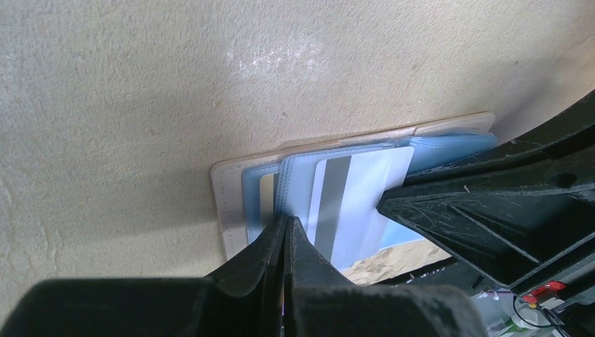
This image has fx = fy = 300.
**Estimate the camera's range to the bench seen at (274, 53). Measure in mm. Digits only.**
102

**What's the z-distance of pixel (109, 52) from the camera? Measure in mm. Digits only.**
83

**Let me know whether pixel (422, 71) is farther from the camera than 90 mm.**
yep

